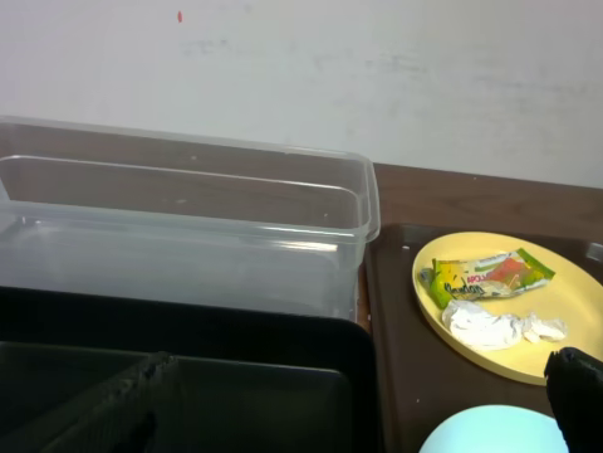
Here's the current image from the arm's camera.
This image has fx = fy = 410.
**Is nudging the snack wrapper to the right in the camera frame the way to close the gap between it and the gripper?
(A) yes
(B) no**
B

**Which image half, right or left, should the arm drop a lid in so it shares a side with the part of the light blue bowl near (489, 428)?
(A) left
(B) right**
B

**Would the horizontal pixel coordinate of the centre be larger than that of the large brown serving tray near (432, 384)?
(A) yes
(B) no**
B

